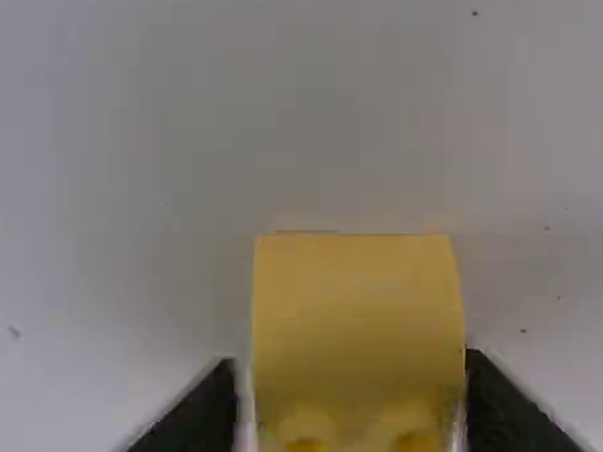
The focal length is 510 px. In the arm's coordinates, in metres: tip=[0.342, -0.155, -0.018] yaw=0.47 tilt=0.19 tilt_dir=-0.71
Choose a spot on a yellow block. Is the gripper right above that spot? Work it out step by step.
Yellow block: pixel (359, 310)
Where the gripper would land: (351, 382)
Offset right in the image ≈ 0.001 m
Offset up in the image ≈ 0.025 m
Image right, in the arm's axes = (cos(yaw), sin(yaw)) = (cos(0.47), sin(0.47)) = (0.892, 0.453)
Image up, in the arm's axes = (-sin(yaw), cos(yaw)) = (-0.453, 0.892)
Move = offset right · image right + offset up · image up = 0.001 · (0.892, 0.453) + 0.025 · (-0.453, 0.892) = (-0.010, 0.023) m
Goal = tip + move = (0.342, -0.155) + (-0.010, 0.023) = (0.332, -0.132) m
Distance to move = √((-0.010)² + 0.023²) = 0.025 m
Lined up (within 0.02 m)? 0.025 ≥ 0.02, so no
